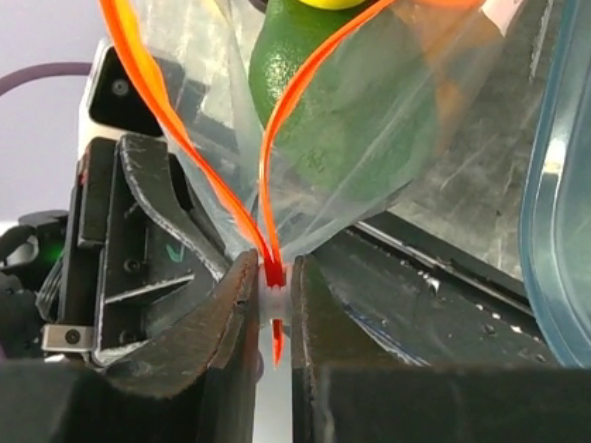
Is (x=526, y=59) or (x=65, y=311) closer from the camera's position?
(x=65, y=311)

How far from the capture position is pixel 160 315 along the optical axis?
215mm

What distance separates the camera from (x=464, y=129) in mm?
313

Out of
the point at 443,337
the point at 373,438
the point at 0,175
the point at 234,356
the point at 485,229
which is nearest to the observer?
the point at 373,438

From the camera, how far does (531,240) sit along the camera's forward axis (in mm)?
211

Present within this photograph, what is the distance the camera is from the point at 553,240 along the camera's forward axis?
0.678 feet

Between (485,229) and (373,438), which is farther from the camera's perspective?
(485,229)

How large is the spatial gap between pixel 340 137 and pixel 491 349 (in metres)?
0.209

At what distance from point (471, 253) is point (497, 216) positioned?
1.19 inches

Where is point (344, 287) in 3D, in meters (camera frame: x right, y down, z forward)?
(0.037, 0.049, 0.420)

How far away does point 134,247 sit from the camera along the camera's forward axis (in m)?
0.232

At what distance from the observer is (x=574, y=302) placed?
208 mm

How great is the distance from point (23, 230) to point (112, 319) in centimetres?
15.8

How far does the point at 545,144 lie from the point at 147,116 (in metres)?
0.184

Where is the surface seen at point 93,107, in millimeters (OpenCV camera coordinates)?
(-97, -55, 264)

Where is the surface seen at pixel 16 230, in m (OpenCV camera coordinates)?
(-0.171, 0.005, 0.339)

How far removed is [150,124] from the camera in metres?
0.278

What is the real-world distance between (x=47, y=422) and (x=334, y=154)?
153 mm

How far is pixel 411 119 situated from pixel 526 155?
0.425 ft

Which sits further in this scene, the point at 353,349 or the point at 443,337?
the point at 443,337

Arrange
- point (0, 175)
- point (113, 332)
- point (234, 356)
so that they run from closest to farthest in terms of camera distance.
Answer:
point (234, 356) → point (113, 332) → point (0, 175)

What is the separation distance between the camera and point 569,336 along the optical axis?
209 mm

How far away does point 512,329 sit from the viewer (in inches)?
12.48
